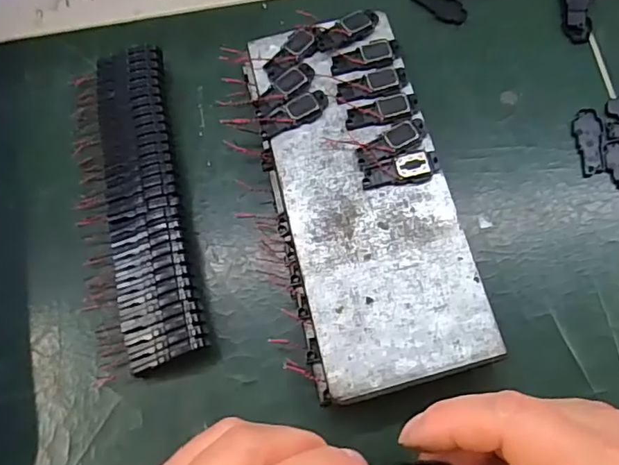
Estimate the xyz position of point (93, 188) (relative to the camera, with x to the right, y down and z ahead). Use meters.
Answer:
(-0.119, -0.025, 0.313)

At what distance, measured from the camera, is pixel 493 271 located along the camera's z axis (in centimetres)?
26.2

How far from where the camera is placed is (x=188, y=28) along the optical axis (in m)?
0.346

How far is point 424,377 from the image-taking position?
8.92 inches

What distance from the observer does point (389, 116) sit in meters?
0.267

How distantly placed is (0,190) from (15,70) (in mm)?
83

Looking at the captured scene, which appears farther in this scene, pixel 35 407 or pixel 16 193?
pixel 16 193

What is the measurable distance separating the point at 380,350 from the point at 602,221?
13.8 centimetres

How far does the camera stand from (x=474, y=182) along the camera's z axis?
0.914ft

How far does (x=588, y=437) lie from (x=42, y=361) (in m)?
0.253

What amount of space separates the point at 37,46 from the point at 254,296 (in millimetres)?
224

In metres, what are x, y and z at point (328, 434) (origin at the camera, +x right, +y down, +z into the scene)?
(0.010, 0.094, 0.250)

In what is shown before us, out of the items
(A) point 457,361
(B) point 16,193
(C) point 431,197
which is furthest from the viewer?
(B) point 16,193

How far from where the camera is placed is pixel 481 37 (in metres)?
0.310

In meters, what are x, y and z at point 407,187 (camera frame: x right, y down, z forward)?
(0.048, -0.022, 0.255)

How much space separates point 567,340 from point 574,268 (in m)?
0.037

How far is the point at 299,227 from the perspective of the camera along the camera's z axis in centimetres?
25.7

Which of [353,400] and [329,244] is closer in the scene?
[353,400]

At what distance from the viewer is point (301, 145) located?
0.894ft

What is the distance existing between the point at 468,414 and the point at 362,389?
2.69 inches

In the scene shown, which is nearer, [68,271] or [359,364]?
[359,364]

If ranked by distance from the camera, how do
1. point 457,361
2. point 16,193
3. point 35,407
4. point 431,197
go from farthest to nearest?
point 16,193, point 35,407, point 431,197, point 457,361

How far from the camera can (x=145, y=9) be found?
0.356 m
